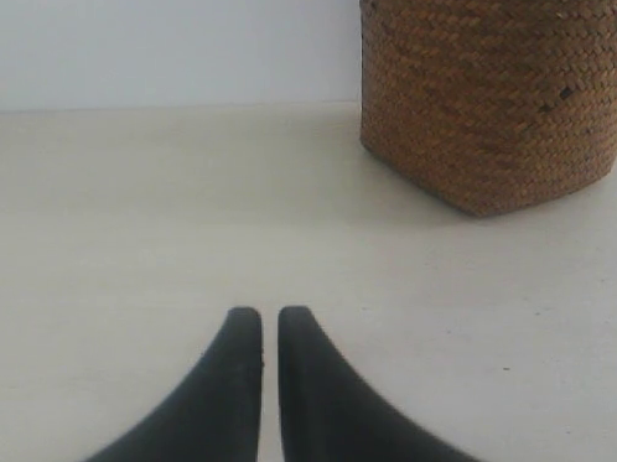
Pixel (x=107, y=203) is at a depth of 20.1 inches.
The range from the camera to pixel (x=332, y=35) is 25.4 inches.
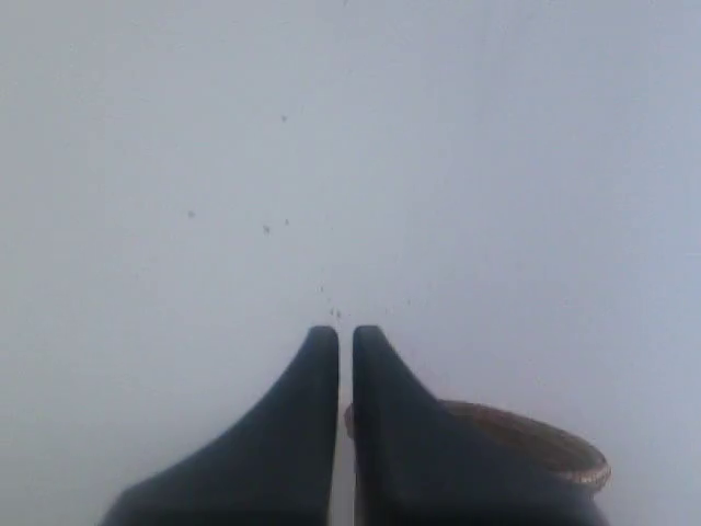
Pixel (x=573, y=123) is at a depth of 29.1 inches.
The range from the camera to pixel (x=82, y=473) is 26.1 inches.
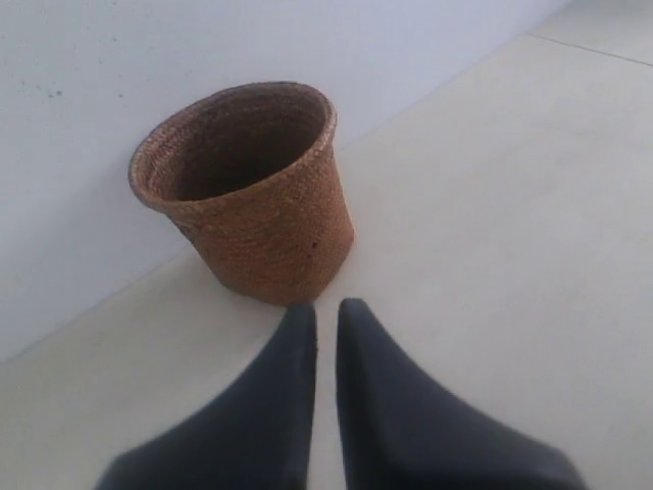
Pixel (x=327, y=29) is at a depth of 31.1 inches.
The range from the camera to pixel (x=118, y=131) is 26.8 inches.
